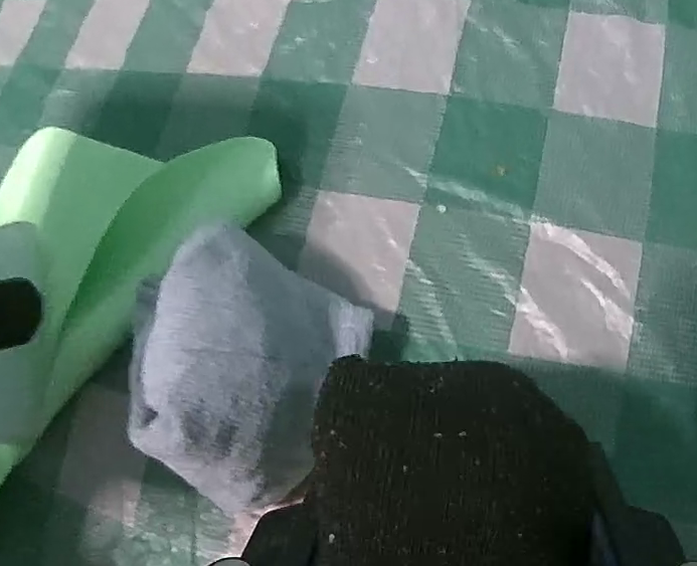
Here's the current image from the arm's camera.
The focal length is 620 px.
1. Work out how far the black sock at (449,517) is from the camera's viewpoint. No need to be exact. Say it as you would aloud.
eight centimetres
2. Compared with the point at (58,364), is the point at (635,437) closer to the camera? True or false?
true
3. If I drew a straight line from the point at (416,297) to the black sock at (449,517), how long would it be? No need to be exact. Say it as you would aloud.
eight centimetres
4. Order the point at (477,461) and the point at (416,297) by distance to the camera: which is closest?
the point at (477,461)
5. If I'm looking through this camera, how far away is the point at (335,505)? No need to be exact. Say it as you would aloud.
nine centimetres
